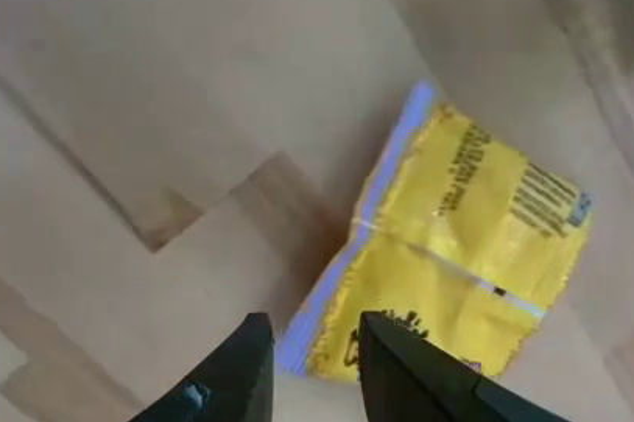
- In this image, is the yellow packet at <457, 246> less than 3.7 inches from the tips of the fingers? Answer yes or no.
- yes
